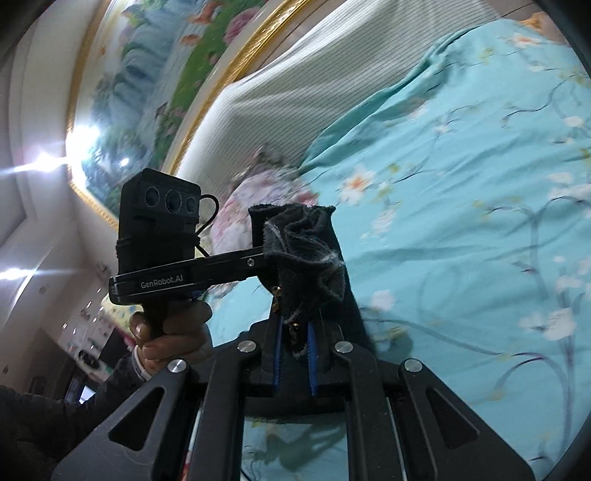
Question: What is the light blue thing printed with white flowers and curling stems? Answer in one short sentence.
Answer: It is a bed cover.

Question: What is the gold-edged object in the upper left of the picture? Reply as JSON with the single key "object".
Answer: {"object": "framed picture"}

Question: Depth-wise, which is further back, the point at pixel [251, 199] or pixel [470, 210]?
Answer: the point at pixel [251, 199]

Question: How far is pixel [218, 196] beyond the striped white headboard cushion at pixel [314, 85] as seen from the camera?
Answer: about 0.260 m

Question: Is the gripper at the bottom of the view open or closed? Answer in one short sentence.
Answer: The gripper is closed or nearly closed, with dark cloth at its tips.

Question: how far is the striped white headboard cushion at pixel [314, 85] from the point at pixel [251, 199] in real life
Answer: about 0.362 m

